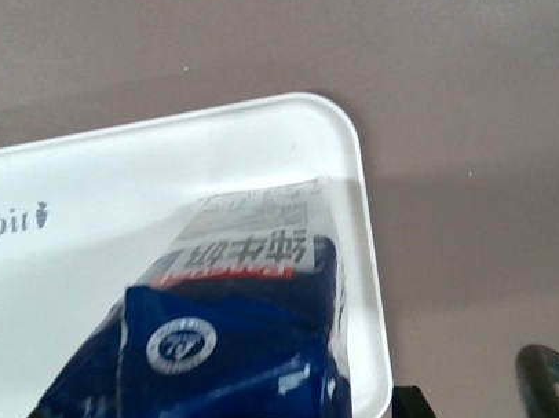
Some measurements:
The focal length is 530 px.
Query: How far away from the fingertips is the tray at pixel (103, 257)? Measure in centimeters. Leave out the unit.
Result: 18.6
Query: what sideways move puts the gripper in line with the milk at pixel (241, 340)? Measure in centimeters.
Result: right 0.4
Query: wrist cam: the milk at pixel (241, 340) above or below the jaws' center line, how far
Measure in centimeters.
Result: up 3.1
